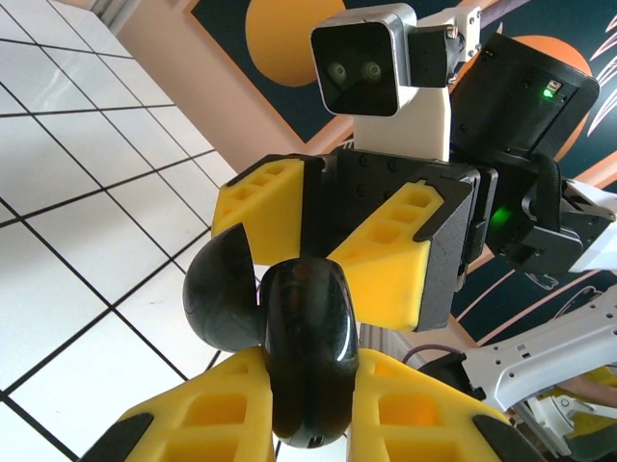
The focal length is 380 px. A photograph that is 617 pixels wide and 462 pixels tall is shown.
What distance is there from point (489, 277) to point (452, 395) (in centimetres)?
73.0

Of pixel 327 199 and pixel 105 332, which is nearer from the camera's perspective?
pixel 327 199

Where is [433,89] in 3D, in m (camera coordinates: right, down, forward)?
(0.054, -0.062, 0.162)

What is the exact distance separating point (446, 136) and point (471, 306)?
662 millimetres

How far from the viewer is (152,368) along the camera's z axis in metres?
0.310

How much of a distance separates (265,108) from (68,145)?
38.0 cm

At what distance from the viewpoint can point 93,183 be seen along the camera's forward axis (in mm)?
386

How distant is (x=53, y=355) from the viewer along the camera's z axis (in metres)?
0.258

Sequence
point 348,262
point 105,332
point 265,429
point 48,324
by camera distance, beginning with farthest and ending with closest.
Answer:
point 105,332 > point 48,324 > point 348,262 > point 265,429

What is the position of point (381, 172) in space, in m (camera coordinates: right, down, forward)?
(0.036, -0.029, 0.184)

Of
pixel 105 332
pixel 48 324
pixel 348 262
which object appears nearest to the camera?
pixel 348 262

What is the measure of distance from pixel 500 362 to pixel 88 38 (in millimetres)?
705

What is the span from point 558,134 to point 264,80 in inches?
22.04

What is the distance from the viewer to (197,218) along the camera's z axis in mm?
491

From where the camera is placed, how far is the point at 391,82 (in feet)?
0.514

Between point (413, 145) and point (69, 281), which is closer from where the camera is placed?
point (413, 145)

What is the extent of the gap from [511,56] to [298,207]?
13.8 centimetres

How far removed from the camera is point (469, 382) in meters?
0.429

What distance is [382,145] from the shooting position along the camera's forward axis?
0.615ft

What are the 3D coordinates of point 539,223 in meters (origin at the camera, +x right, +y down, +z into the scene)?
(0.146, -0.006, 0.237)

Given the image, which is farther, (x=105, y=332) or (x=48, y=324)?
(x=105, y=332)

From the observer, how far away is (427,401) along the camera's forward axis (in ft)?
0.227

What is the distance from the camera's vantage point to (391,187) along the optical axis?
18.2cm
